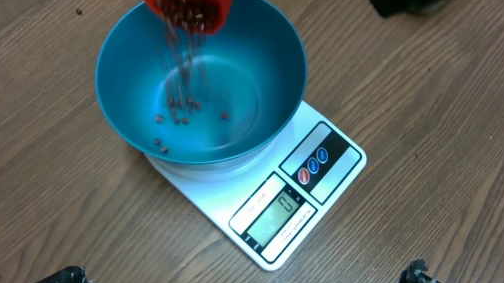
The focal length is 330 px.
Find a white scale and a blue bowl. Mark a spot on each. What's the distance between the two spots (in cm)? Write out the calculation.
White scale: pixel (267, 193), depth: about 30.5 cm
Blue bowl: pixel (249, 71), depth: about 32.3 cm
Offset in the image plane: about 12.1 cm
Depth offset = 32.3 - 30.5 = 1.8 cm
Distance = sqrt(offset in the image plane^2 + depth offset^2) = sqrt(12.1^2 + 1.8^2) = 12.2 cm
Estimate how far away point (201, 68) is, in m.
0.326
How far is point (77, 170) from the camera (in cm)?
33.8
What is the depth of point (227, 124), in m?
0.311
